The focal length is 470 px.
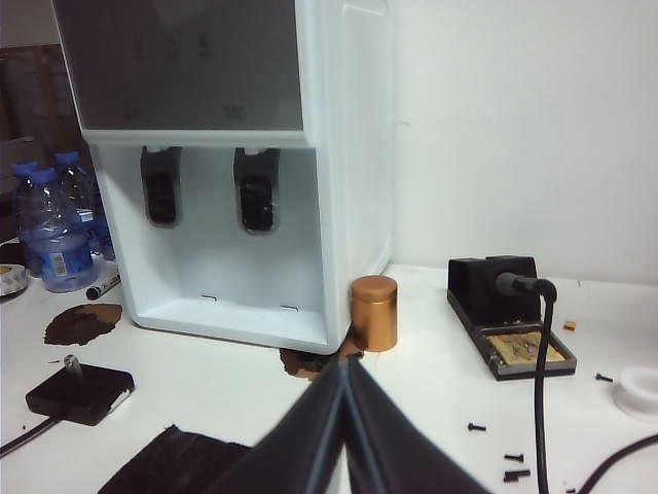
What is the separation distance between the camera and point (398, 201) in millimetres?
635

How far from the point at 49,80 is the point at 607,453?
6.821 ft

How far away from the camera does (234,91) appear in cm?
36.8

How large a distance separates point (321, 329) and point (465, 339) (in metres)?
0.149

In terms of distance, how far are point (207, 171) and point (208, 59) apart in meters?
0.118

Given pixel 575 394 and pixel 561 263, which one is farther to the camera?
pixel 561 263

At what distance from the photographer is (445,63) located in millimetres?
556

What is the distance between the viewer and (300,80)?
1.145 feet

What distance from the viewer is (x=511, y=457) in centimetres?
34.0

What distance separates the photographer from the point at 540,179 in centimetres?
57.4

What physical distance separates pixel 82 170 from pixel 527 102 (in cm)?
60.8

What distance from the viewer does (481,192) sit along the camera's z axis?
0.600m

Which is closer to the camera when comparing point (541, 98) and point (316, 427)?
point (316, 427)

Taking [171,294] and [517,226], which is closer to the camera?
[171,294]

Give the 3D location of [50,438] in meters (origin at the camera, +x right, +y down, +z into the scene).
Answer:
(-0.227, 0.154, 0.374)

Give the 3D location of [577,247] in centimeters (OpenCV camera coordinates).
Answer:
(30.5, 0.2, 59.1)

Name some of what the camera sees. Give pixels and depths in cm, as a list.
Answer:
- soldering iron stand (508, 320): 47.8 cm
- sponge (528, 348): 44.0 cm
- box (81, 392): 39.6 cm
- copper canister (372, 312): 45.2 cm
- drive (69, 363): 40.6 cm

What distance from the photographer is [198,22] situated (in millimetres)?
356
